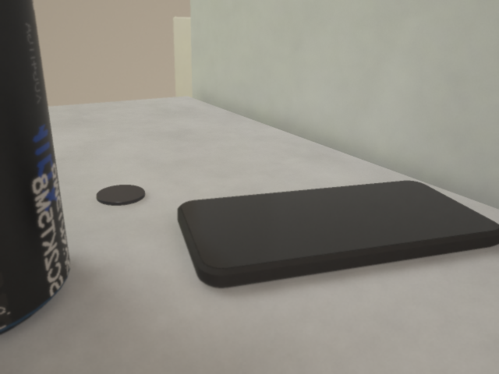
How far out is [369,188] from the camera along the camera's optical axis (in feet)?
0.77

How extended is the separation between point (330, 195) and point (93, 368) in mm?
141

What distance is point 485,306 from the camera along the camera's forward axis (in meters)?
0.15

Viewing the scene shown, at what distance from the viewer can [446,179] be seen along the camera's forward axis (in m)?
0.27

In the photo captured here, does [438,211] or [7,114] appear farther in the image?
[438,211]

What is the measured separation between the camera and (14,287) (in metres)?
0.13

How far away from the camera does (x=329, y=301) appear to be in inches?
6.04

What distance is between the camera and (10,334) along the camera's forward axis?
0.13 m

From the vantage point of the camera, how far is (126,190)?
23.8cm

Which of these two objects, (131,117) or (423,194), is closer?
(423,194)

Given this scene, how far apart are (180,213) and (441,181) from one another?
0.17 metres

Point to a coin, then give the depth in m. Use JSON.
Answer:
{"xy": [120, 195], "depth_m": 0.232}

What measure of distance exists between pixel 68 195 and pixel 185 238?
9.0 centimetres

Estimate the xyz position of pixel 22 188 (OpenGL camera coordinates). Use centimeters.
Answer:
(-6.6, 0.0, -12.5)

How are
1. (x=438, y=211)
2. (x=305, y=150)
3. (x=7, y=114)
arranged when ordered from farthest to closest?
(x=305, y=150) > (x=438, y=211) > (x=7, y=114)

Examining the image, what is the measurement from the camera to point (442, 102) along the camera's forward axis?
0.26m

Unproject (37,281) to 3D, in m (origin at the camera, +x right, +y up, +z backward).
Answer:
(-0.067, -0.030, -0.136)
